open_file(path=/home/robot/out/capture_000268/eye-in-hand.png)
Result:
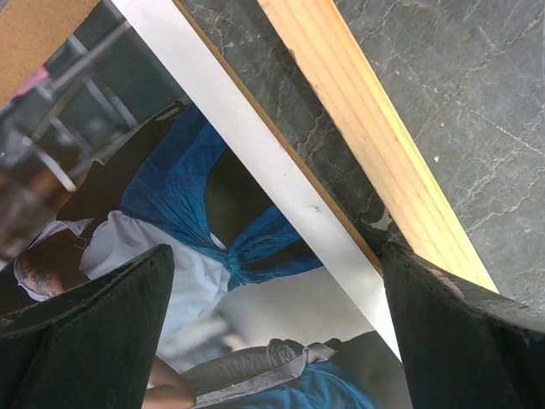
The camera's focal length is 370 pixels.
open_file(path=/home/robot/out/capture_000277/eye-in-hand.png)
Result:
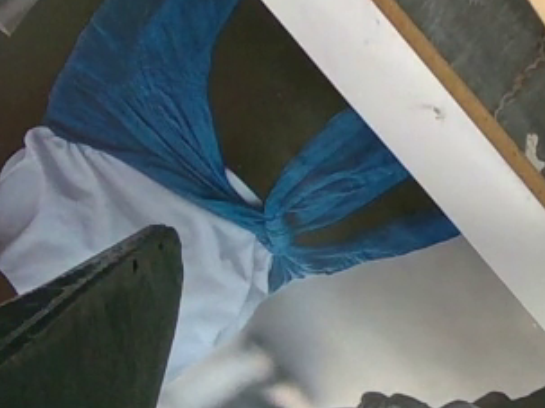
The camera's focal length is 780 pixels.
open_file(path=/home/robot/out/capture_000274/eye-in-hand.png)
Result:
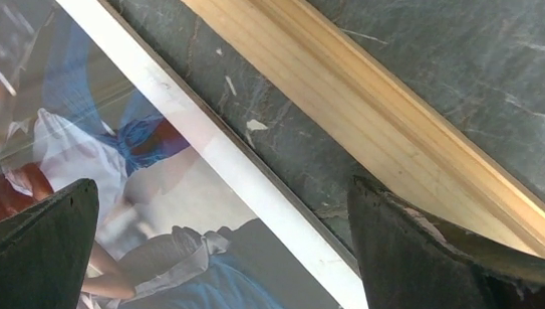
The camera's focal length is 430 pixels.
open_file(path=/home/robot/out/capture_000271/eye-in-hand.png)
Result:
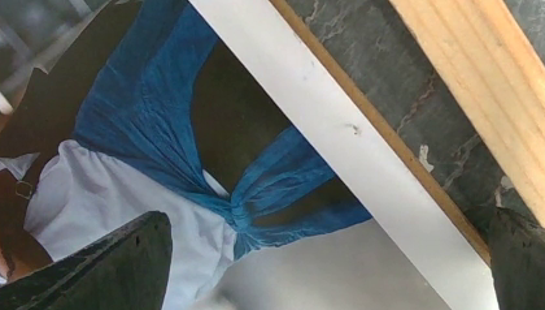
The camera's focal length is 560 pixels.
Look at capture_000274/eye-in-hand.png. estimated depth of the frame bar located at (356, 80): 5 inches
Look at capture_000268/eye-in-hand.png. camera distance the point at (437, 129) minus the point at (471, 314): 2 inches
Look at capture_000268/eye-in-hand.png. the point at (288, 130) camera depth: 5 inches
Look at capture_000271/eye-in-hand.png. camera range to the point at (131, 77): 6 inches
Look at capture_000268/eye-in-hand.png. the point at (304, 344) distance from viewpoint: 6 inches
